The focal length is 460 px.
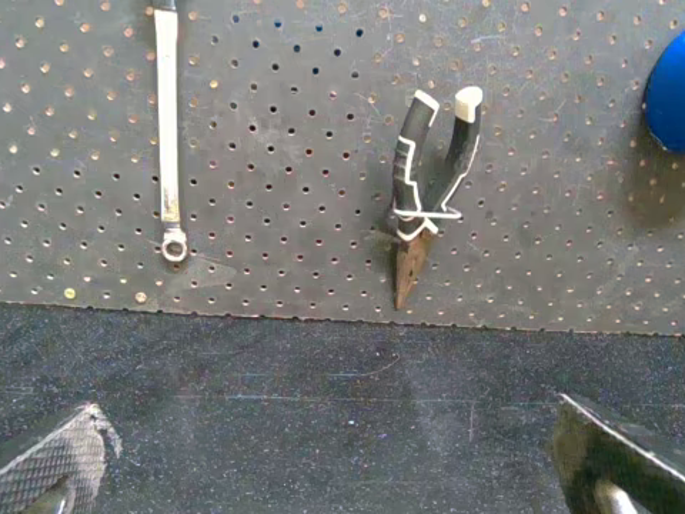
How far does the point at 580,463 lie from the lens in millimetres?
88

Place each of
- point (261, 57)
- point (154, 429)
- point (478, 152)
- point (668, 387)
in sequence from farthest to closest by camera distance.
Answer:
point (668, 387), point (478, 152), point (261, 57), point (154, 429)

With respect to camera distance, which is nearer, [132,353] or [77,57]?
[77,57]

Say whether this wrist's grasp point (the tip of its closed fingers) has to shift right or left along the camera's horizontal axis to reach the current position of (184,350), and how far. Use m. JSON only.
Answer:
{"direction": "left", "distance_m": 0.107}

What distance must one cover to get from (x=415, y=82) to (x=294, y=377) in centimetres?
21.4

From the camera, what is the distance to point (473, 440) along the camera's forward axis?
0.955 ft

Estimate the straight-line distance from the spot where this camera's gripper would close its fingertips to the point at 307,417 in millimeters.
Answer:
203

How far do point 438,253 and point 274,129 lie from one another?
0.152m

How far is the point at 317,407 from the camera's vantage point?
29.6 centimetres

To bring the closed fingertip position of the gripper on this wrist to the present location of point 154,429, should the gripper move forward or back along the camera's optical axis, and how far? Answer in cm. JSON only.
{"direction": "forward", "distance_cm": 16.7}

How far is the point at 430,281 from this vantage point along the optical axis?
14.39 inches

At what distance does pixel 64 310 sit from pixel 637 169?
17.25 inches

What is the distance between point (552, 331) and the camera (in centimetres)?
39.4

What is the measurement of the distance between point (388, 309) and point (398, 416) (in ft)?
0.315

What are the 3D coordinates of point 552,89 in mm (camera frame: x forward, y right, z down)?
(319, 142, -113)

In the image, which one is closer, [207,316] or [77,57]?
[77,57]

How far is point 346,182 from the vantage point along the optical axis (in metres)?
0.328

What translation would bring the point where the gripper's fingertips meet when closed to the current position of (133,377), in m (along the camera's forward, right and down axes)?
(0.197, -0.131, 0.043)

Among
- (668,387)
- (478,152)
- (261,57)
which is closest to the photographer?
(261,57)

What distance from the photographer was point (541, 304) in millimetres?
384

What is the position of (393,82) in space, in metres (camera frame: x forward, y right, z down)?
(0.306, 0.033, -0.115)

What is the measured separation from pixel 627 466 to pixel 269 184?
27.9cm

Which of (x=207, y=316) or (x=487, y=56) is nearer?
(x=487, y=56)

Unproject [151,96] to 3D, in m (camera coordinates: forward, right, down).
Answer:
(0.292, -0.124, -0.104)

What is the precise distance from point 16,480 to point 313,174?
27.5 cm

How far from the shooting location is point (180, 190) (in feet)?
1.043

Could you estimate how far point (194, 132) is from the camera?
304mm
